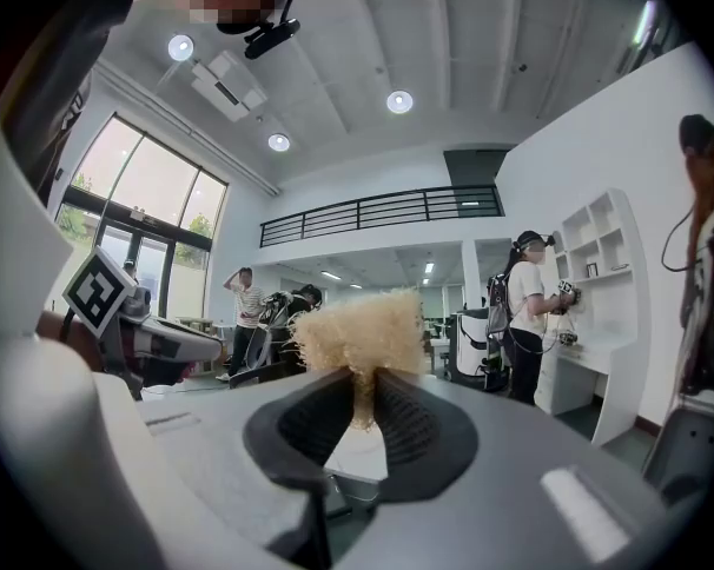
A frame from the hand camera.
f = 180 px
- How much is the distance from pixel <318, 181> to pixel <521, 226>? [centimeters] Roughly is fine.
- 482 centimeters
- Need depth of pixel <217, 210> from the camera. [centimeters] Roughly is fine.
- 368 centimeters
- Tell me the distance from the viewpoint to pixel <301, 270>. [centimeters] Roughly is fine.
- 558 centimeters
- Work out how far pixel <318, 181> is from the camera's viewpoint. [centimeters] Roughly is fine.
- 443 centimeters
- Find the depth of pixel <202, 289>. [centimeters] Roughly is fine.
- 337 centimeters
